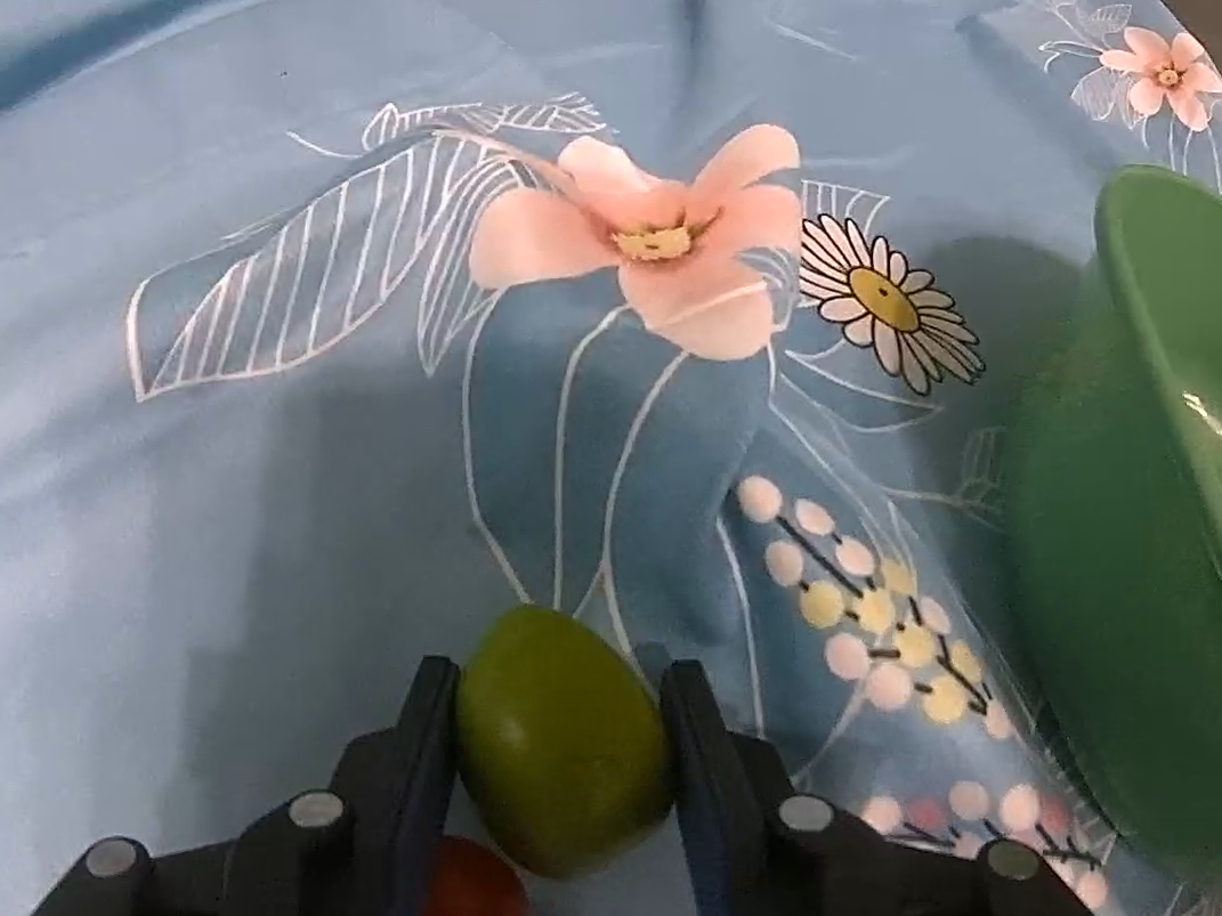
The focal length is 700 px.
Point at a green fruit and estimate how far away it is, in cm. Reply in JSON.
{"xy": [565, 754], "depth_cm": 9.4}
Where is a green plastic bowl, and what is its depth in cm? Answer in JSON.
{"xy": [1154, 610], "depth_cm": 8.6}
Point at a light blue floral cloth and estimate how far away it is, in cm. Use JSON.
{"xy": [146, 342], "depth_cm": 12.4}
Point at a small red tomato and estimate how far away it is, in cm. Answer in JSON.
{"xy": [476, 914], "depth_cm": 8.9}
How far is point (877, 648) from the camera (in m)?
0.10
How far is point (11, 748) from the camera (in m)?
0.10
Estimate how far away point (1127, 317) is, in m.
0.09
